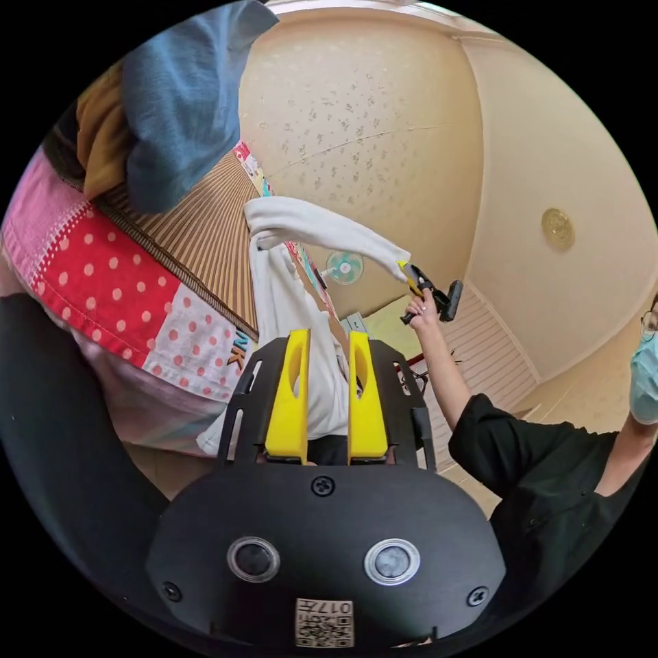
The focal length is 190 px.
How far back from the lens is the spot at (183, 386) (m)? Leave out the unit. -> 0.158
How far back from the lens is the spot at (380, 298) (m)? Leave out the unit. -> 2.980
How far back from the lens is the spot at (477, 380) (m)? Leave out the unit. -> 2.441
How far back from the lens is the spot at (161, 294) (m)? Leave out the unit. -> 0.129
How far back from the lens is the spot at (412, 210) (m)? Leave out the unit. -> 1.881
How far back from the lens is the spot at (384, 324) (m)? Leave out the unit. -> 2.946
